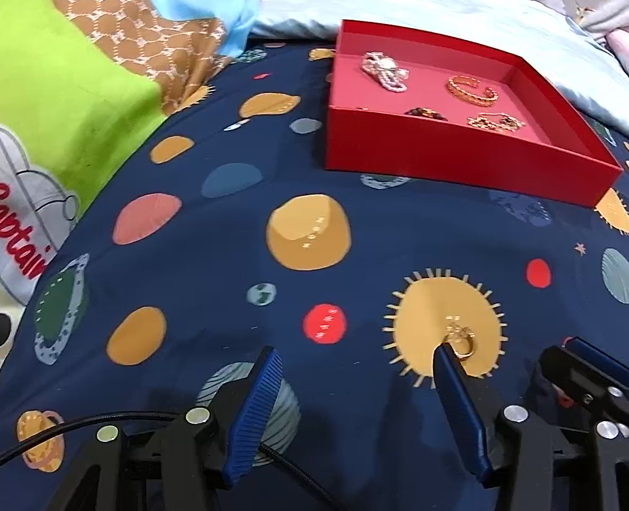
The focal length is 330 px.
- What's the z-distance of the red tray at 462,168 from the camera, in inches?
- Approximately 7.9 in.
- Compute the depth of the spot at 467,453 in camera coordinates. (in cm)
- I'd say 6.9 cm.
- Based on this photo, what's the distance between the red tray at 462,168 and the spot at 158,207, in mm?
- I get 203 mm.
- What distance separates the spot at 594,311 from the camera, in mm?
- That's 157 mm.
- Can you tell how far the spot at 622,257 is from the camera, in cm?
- 17.8 cm from the camera.
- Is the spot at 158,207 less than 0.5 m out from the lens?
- Yes.
